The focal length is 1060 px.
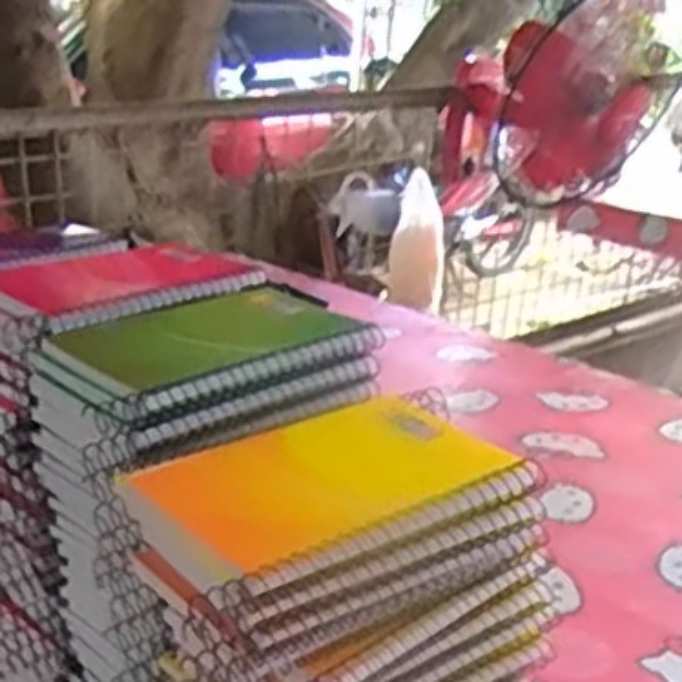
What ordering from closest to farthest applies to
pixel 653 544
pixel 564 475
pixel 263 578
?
pixel 263 578
pixel 653 544
pixel 564 475

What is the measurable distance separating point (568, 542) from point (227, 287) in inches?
18.72

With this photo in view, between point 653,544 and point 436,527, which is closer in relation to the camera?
point 436,527

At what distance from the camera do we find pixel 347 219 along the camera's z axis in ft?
6.604

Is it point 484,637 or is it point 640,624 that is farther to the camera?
point 640,624

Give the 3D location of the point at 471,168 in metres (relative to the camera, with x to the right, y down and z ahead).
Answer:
(0.261, -0.338, 2.205)

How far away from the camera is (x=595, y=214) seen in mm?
2375

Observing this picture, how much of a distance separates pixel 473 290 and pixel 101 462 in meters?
2.035

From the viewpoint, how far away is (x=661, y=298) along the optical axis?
2.828 meters

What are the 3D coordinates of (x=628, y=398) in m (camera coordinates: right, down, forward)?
(0.336, 0.069, 1.253)

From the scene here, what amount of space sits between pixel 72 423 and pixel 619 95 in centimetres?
165.7

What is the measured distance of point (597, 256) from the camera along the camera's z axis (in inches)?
104.58

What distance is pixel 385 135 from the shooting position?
2051mm

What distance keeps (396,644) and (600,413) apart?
2.878 feet

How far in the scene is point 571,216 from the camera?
237.1cm

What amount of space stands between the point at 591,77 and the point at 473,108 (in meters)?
0.244

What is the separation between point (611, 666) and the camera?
2.388ft

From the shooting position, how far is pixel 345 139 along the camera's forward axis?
202.7 cm

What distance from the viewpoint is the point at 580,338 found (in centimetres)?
268.3

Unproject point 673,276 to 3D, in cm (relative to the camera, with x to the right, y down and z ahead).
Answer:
(86.7, -16.1, 283.8)

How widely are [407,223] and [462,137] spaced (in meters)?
0.228

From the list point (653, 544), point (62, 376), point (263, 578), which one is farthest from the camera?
point (653, 544)
